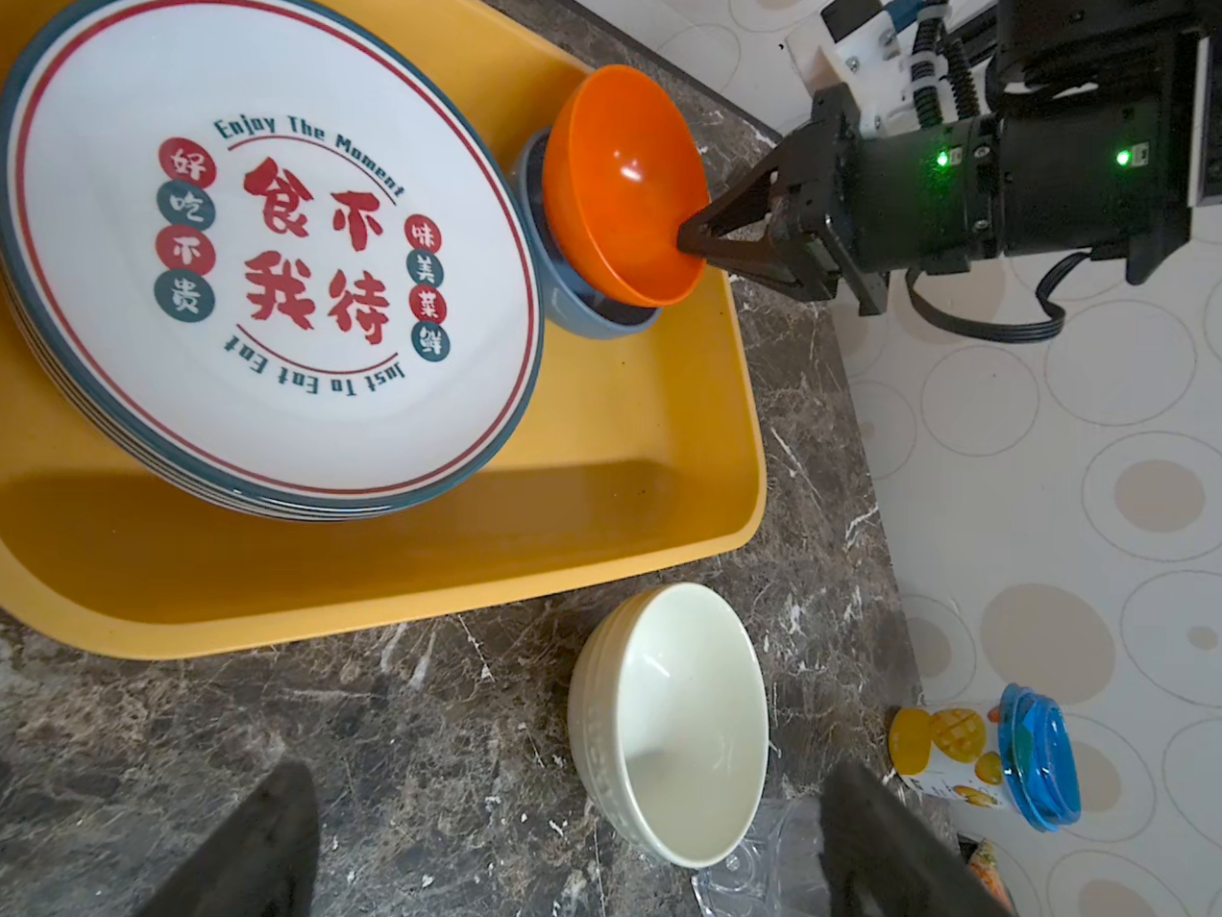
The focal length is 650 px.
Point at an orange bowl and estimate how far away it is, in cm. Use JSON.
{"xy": [624, 171], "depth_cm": 37.3}
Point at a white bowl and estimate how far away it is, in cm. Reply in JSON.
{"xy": [670, 711], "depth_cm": 35.5}
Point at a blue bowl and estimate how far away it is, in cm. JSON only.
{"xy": [599, 319], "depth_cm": 35.0}
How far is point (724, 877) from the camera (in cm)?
35.9
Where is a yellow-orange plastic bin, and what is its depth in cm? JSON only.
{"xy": [619, 487], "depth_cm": 39.1}
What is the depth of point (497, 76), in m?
0.331
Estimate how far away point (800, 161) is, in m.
0.287
